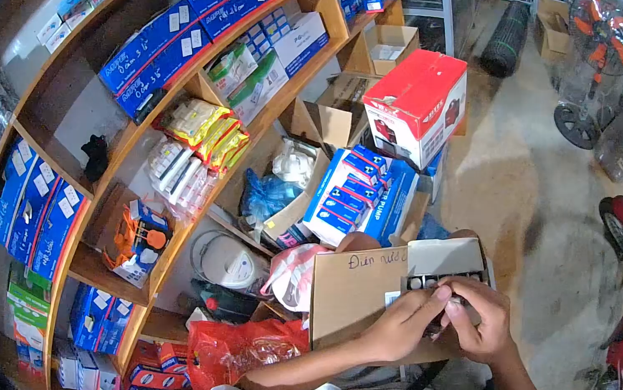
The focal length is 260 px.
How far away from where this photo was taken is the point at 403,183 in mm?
822

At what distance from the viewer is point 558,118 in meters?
1.00

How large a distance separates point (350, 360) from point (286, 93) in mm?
821

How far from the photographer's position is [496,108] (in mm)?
1218

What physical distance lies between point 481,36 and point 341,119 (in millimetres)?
1803

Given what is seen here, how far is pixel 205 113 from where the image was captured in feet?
2.08

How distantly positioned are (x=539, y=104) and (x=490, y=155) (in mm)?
681

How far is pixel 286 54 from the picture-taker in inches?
32.58

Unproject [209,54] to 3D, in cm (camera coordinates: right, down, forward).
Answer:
(-27.1, -34.3, 54.2)

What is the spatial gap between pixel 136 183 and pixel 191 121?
30.0cm

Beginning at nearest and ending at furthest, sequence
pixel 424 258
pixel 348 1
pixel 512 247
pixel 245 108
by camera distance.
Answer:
pixel 424 258, pixel 245 108, pixel 512 247, pixel 348 1

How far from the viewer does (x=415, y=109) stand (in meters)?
0.69

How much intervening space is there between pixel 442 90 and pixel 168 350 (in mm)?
1399

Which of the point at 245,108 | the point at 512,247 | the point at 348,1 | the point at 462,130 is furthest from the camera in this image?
the point at 462,130

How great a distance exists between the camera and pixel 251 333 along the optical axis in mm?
883

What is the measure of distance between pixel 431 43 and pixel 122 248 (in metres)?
2.00

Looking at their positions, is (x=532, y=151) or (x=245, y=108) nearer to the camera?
(x=245, y=108)

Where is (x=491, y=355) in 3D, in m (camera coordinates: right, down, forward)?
(0.191, 0.187, 0.192)

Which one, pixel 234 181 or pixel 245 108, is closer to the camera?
pixel 245 108

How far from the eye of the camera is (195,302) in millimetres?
971

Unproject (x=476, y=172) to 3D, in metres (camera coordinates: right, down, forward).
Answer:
(0.818, -0.106, 1.094)

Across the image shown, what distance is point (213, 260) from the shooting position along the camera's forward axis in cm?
91.7

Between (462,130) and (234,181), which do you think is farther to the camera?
(462,130)
